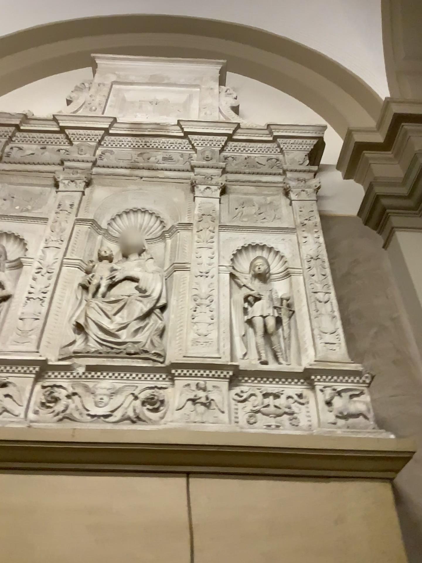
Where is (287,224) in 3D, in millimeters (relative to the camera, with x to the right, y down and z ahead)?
(428, -314, 2639)

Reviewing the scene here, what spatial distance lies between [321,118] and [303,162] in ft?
2.31

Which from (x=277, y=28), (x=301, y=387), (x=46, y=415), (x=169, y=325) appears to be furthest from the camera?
(x=277, y=28)

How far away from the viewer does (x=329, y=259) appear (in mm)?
2723

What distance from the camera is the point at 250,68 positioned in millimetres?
3963

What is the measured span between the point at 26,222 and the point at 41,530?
1615 millimetres

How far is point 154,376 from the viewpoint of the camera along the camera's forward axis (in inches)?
76.3

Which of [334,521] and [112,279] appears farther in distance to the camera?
[112,279]

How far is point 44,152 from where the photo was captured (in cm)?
295

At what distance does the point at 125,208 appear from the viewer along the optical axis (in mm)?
2715

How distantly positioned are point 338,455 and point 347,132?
7.08ft

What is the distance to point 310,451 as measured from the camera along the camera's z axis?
5.47 ft

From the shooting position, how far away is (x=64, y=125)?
302 centimetres

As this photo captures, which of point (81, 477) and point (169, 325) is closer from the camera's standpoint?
point (81, 477)

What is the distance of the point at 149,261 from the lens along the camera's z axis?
2.45 metres

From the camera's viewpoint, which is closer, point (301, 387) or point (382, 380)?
point (301, 387)

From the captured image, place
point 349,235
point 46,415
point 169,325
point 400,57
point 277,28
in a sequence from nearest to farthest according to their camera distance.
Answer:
1. point 46,415
2. point 169,325
3. point 349,235
4. point 400,57
5. point 277,28

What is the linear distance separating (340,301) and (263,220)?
0.62m

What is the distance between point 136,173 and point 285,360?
58.9 inches

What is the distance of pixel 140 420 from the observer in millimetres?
1802

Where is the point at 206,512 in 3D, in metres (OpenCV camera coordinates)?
(-0.02, 0.78, 1.58)

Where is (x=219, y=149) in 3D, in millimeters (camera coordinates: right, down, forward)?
(51, -842, 3025)

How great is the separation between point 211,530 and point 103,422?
555 millimetres
